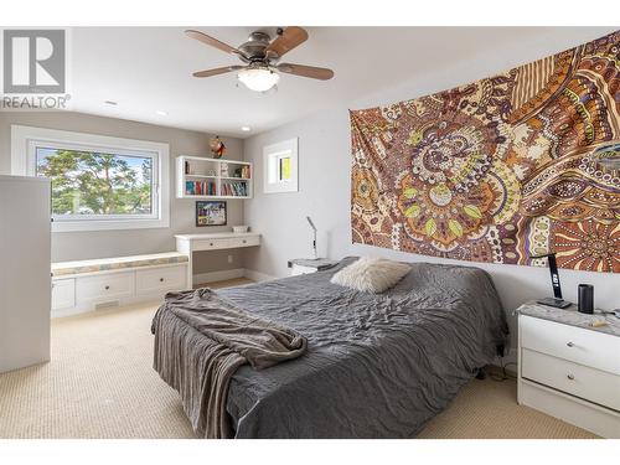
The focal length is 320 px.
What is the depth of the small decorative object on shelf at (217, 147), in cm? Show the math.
Opposite edges: (217, 135), (217, 158)
Actual size ≈ 34.8 cm
Size in the image = 158 - 135 = 23 px
Distance = focal length · actual size / size in the image = 320 · 34.8 / 23 = 484.2 cm
